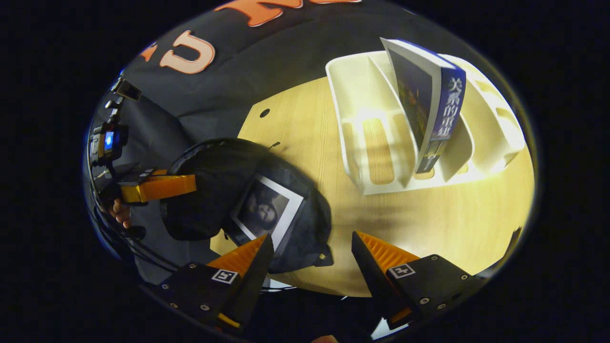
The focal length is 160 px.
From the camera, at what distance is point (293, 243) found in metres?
0.263

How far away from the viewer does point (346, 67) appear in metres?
0.204

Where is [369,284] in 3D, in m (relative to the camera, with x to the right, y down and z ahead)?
(0.046, 0.090, 0.077)

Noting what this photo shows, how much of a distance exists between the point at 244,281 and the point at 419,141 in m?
0.260

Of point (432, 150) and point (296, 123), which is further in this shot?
point (296, 123)

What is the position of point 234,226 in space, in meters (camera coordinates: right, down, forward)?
(-0.193, 0.152, 0.357)

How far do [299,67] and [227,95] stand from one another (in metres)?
0.386

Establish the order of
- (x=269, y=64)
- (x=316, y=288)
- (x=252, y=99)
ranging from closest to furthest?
(x=316, y=288)
(x=269, y=64)
(x=252, y=99)

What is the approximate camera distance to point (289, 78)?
0.495 meters

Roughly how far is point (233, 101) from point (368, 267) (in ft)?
2.773

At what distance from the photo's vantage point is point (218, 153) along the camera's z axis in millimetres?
211

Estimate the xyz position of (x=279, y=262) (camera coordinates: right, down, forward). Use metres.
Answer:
(-0.058, 0.205, 0.268)

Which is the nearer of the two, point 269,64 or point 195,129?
point 269,64

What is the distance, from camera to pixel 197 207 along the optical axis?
0.686 feet

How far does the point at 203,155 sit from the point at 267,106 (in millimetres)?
520

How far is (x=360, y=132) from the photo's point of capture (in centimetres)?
31.5

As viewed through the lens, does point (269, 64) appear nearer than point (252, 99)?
Yes

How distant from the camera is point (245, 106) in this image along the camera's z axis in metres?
0.679

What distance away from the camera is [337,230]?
269mm

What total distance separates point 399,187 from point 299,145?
0.910ft

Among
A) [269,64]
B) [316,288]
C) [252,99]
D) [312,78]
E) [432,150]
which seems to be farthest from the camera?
[252,99]

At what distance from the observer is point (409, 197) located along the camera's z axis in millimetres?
220

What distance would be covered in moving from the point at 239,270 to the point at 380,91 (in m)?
0.380
